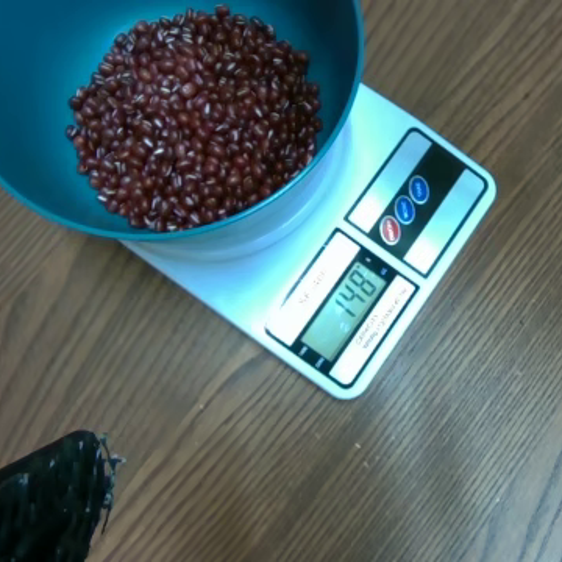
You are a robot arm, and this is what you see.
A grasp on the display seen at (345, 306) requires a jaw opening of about 2.1 cm.
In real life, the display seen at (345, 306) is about 5.1 cm long.
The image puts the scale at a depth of 26.9 cm.
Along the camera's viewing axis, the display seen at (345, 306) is 27.0 cm out.
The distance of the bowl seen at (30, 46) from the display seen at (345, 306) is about 19.3 cm.
